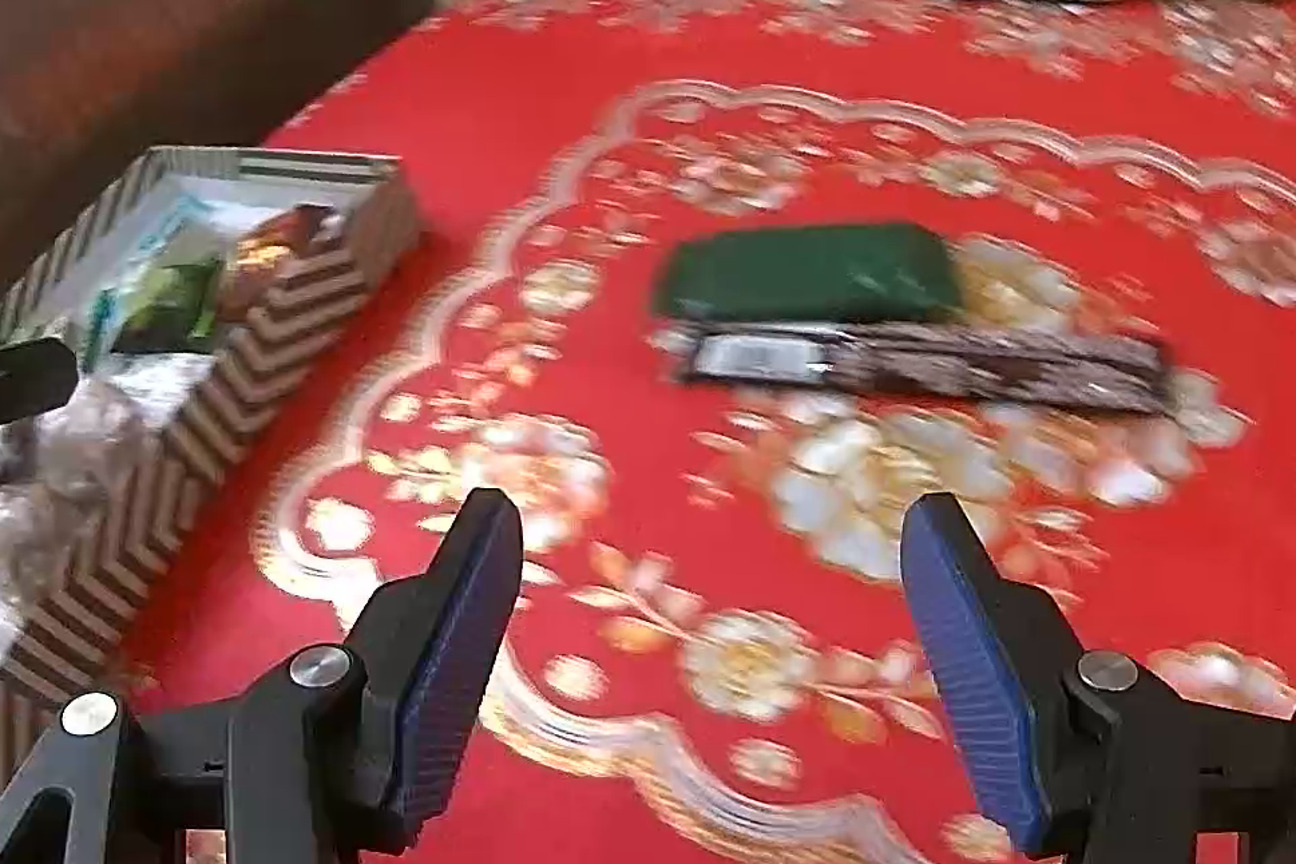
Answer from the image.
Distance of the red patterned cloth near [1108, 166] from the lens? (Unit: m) That's 0.283 m.
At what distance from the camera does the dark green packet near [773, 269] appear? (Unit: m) I'd say 0.257 m.
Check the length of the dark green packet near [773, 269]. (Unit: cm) Estimated 9.3 cm.
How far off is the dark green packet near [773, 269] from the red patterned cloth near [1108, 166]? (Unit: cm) Somewhere around 14.1 cm.
